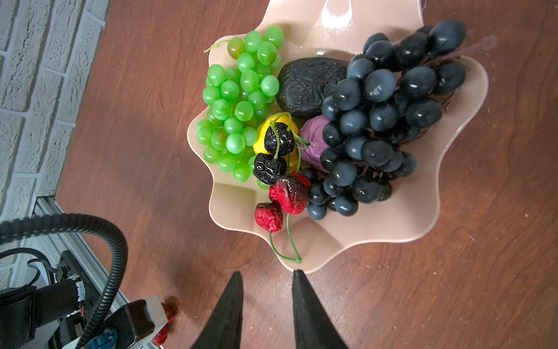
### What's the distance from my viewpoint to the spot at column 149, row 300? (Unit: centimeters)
23.2cm

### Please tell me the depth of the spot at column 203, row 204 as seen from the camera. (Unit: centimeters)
30.4cm

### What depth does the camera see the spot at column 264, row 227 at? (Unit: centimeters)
19.4cm

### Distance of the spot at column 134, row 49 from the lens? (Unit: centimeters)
41.0cm

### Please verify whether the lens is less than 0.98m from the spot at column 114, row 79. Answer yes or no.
Yes

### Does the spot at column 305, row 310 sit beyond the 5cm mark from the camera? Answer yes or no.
Yes

